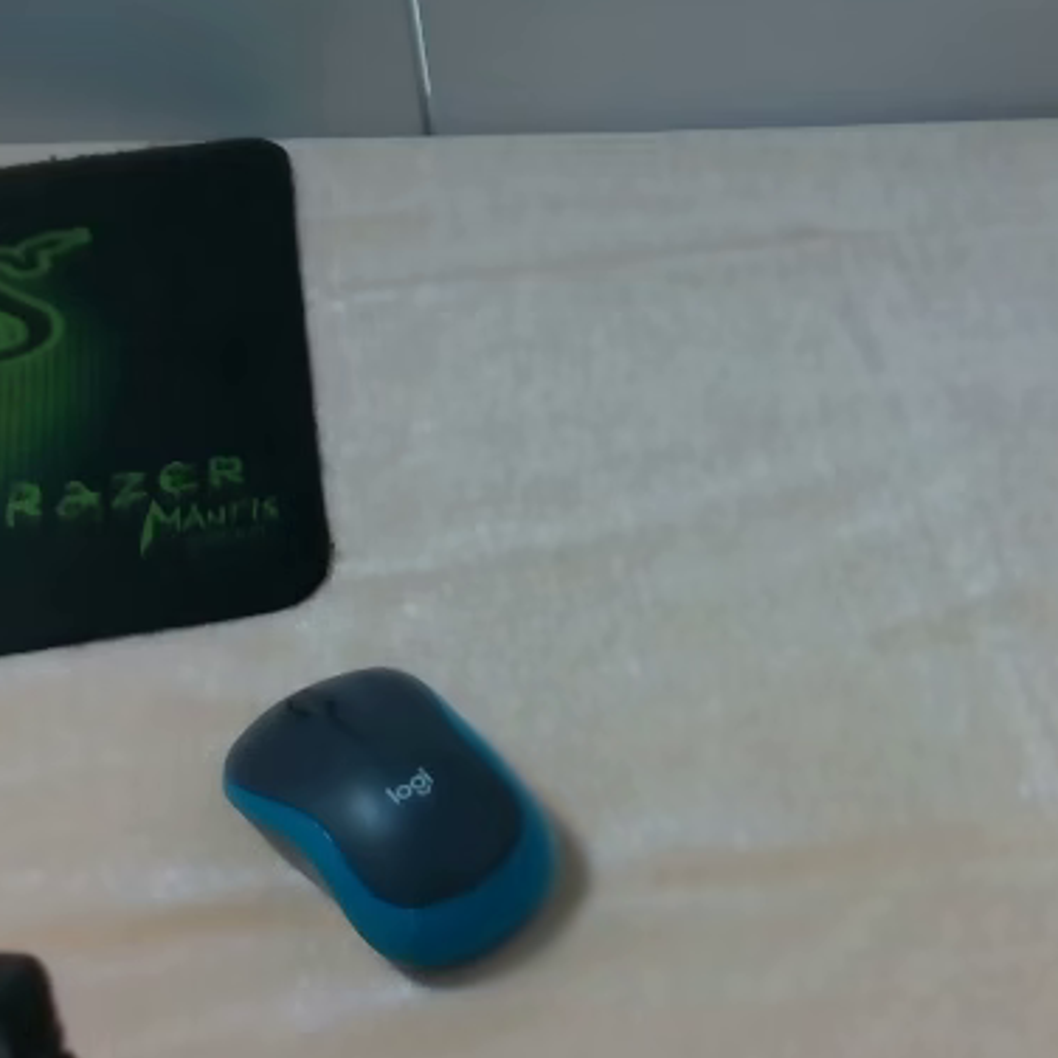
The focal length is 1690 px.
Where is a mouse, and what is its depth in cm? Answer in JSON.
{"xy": [364, 775], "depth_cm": 40.2}
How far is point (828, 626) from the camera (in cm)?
47.7
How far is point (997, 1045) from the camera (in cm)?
38.7
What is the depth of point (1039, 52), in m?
0.640
